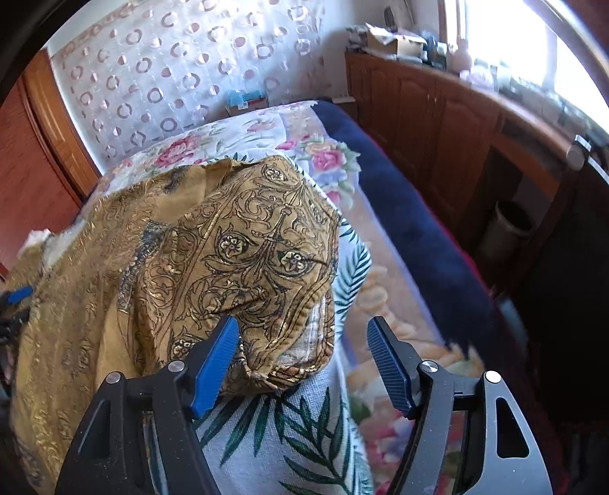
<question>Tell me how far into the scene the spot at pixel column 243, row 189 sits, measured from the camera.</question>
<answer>About 0.143 metres.</answer>
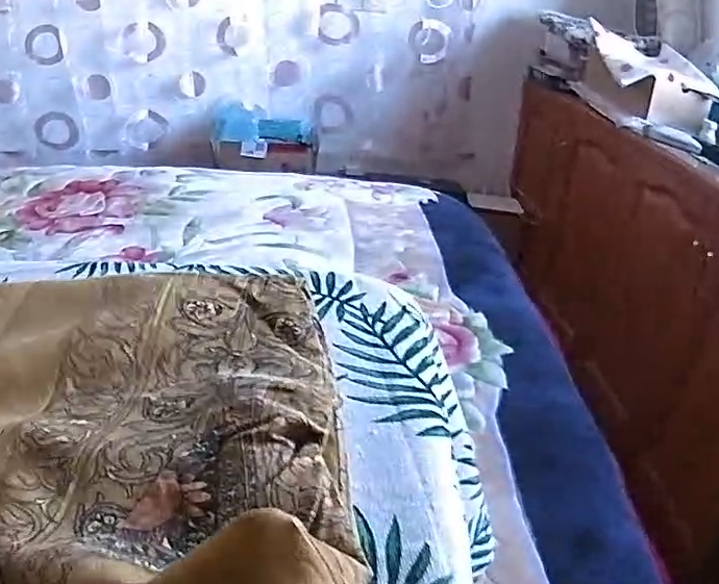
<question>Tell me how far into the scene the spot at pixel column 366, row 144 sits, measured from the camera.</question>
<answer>About 2.088 metres.</answer>
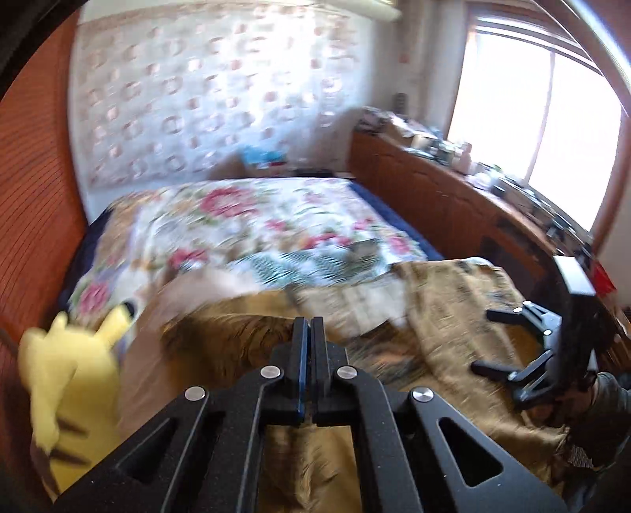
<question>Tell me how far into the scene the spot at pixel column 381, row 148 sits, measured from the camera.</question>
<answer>About 1.731 metres.</answer>
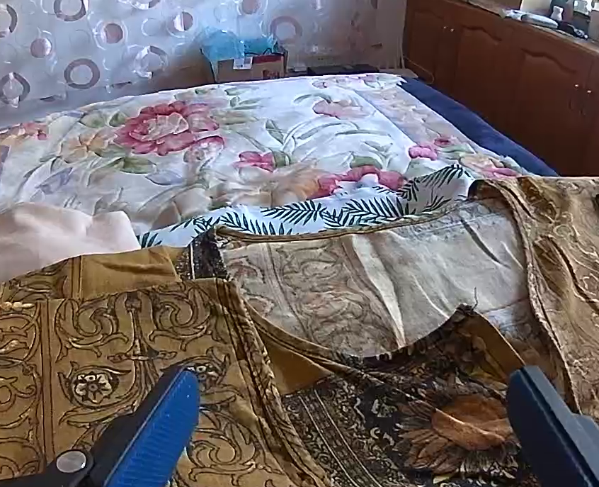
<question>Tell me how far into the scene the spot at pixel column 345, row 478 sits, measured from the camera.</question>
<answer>About 0.141 metres.</answer>
